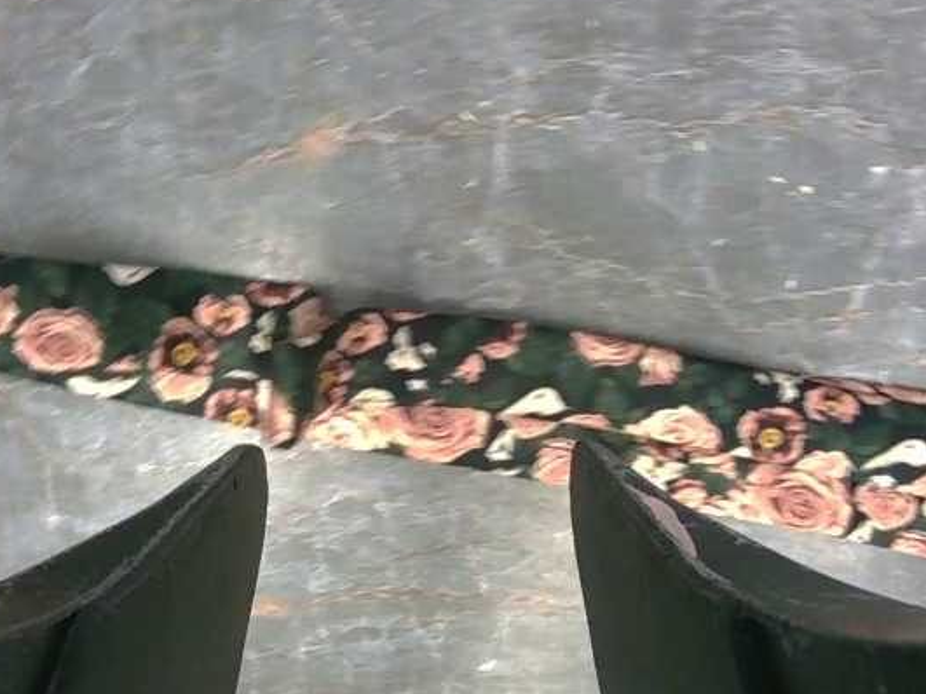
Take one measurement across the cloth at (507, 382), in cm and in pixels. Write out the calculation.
Physical size: about 5.4 cm
Edge pixels: (493, 471), (517, 321)
Apparent size = sqrt((517 - 493)^2 + (471 - 321)^2) = 152 px
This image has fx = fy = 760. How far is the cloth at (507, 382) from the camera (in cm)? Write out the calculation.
Distance = focal length * physical size / apparent size = 760 * 5.4 / 152 = 27.0 cm
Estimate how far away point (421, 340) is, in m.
0.250
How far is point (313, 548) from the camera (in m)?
0.275
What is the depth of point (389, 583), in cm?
27.8
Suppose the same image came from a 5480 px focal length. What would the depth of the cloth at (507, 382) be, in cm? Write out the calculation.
Distance = focal length * physical size / apparent size = 5480 * 5.4 / 152 = 194.7 cm
